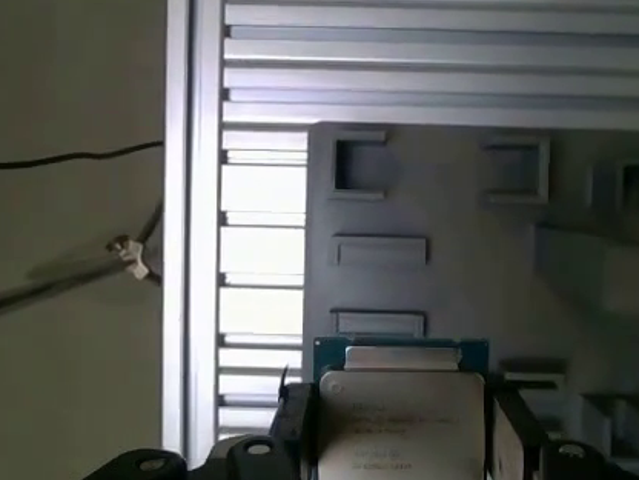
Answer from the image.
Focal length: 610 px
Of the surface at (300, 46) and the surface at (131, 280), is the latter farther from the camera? yes
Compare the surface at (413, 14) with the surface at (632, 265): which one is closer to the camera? surface at (632, 265)
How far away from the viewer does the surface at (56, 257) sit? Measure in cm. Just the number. 124
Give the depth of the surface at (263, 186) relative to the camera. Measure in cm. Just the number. 39
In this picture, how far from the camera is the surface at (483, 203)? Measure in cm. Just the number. 37
